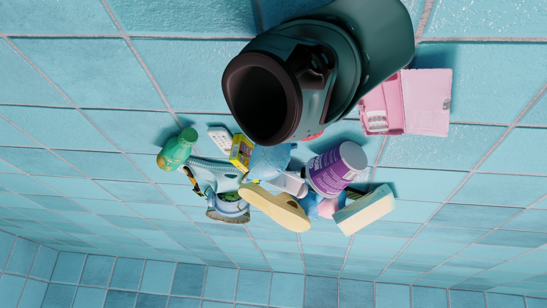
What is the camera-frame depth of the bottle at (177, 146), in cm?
103.7
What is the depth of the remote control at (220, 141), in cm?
101.4
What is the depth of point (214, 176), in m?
1.16
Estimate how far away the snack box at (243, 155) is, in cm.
103.7
